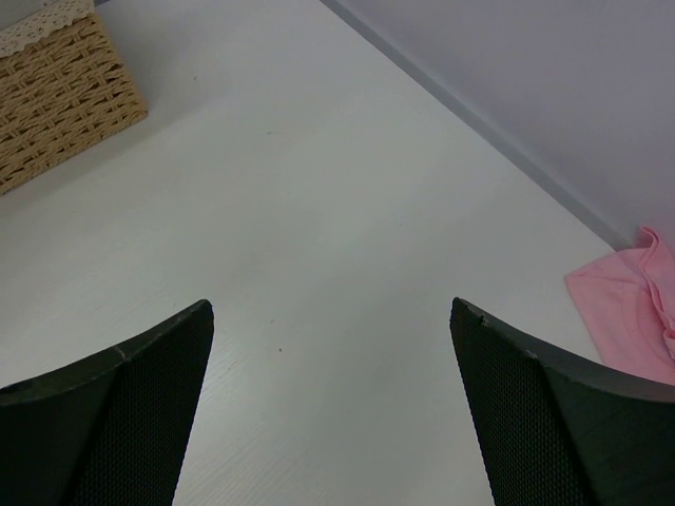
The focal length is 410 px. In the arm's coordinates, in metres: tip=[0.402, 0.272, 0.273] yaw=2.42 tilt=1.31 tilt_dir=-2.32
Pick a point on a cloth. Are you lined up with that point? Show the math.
Cloth: pixel (622, 292)
Spot straight below the gripper: (310, 395)
Offset right in the picture ≈ 0.325 m
Offset up in the picture ≈ 0.100 m
Picture right, in the arm's axes = (cos(yaw), sin(yaw)) = (cos(2.42), sin(2.42)) = (-0.751, 0.661)
Picture up, in the arm's axes = (-sin(yaw), cos(yaw)) = (-0.661, -0.751)
Move = offset right * picture right + offset up * picture up = 0.325 * (-0.751, 0.661) + 0.100 * (-0.661, -0.751) = (-0.310, 0.140) m
Target = tip + move = (0.402, 0.272) + (-0.310, 0.140) = (0.092, 0.412) m
Distance to move = sqrt((-0.310)^2 + 0.140^2) = 0.340 m
Lined up (within 0.02 m)? 0.340 >= 0.02, so no
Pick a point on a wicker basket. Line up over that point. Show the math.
Wicker basket: pixel (69, 95)
Spot straight below the gripper: (310, 395)
Offset right in the picture ≈ -0.249 m
Offset up in the picture ≈ 0.277 m
Picture right, in the arm's axes = (cos(yaw), sin(yaw)) = (cos(2.42), sin(2.42)) = (-0.751, 0.661)
Picture up, in the arm's axes = (-sin(yaw), cos(yaw)) = (-0.661, -0.751)
Move = offset right * picture right + offset up * picture up = -0.249 * (-0.751, 0.661) + 0.277 * (-0.661, -0.751) = (0.004, -0.373) m
Target = tip + move = (0.402, 0.272) + (0.004, -0.373) = (0.406, -0.101) m
Distance to move = sqrt(0.004^2 + (-0.373)^2) = 0.373 m
Lined up already (within 0.02 m)? 0.373 >= 0.02, so no
